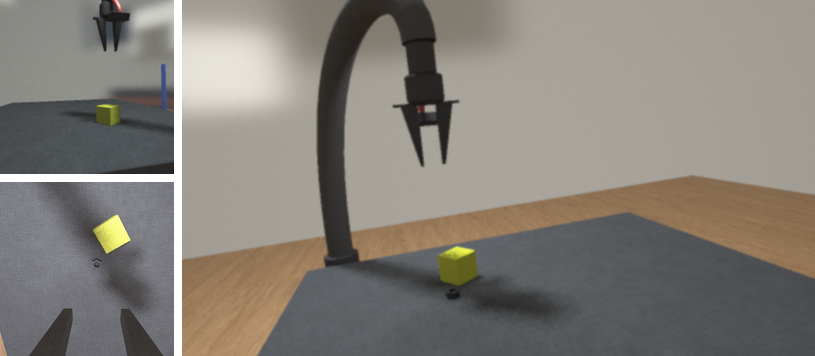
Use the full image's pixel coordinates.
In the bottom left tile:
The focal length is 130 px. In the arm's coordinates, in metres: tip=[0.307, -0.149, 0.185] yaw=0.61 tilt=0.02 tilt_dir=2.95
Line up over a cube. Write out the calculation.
Cube: pixel (111, 234)
Where the gripper would land: (98, 245)
Gap right in the image ≈ 0.030 m
Gap up in the image ≈ 0.038 m
Image right, in the arm's axes = (cos(yaw), sin(yaw)) = (cos(0.61), sin(0.61)) = (0.820, 0.573)
Image up, in the arm's axes = (-sin(yaw), cos(yaw)) = (-0.573, 0.820)
Move = gap right × image right + gap up × image up = 0.030 × (0.820, 0.573) + 0.038 × (-0.573, 0.820) = (0.003, 0.048) m
Target = tip + move = (0.307, -0.149) + (0.003, 0.048) = (0.310, -0.101) m
Distance to move = √(0.003² + 0.048²) = 0.048 m
Lined up before moving (within 0.02 m)? 0.048 ≥ 0.02, so no
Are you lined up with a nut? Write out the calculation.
Nut: pixel (95, 266)
Where the gripper would land: (98, 245)
Gap right in the image ≈ -0.006 m
Gap up in the image ≈ -0.056 m
Image right, in the arm's axes = (cos(yaw), sin(yaw)) = (cos(0.61), sin(0.61)) = (0.820, 0.573)
Image up, in the arm's axes = (-sin(yaw), cos(yaw)) = (-0.573, 0.820)
Move = gap right × image right + gap up × image up = -0.006 × (0.820, 0.573) + (-0.056) × (-0.573, 0.820) = (0.027, -0.049) m
Target = tip + move = (0.307, -0.149) + (0.027, -0.049) = (0.334, -0.198) m
Distance to move = √(0.027² + (-0.049)²) = 0.056 m
Lined up (within 0.02 m)? 0.056 ≥ 0.02, so no
